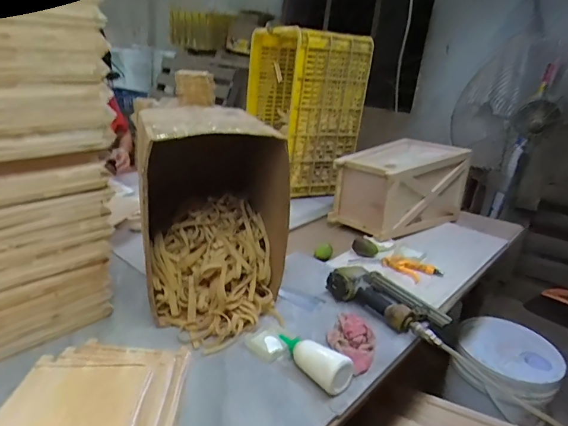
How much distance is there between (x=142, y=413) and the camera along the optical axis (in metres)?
0.537

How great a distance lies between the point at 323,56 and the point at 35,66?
958 millimetres

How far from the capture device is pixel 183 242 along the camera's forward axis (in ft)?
2.749

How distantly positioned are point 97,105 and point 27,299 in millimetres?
353

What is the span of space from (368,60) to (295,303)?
920 millimetres

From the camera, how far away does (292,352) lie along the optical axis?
0.735 metres

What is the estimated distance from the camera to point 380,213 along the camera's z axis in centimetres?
120.4

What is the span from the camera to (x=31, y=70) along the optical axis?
21.38 inches

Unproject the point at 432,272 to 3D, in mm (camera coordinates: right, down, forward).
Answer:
(377, 152, 1077)

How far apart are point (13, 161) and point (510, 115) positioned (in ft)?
5.425

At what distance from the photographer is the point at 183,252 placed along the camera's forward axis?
0.834 metres

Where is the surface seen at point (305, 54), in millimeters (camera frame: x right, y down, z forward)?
(68, -509, 1308)

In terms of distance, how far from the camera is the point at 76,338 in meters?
0.741

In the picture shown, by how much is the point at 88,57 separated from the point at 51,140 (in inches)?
5.51

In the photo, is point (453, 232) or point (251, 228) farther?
point (453, 232)

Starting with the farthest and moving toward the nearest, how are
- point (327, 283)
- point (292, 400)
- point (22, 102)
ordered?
1. point (327, 283)
2. point (292, 400)
3. point (22, 102)

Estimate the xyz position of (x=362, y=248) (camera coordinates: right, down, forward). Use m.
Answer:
(0.218, 0.101, 1.158)

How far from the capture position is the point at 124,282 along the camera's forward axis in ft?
3.144

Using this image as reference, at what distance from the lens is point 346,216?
1298mm

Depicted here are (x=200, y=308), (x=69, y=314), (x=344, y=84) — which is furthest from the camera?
(x=344, y=84)

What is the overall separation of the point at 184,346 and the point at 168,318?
3.31 inches

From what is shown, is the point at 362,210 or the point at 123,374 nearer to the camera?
the point at 123,374
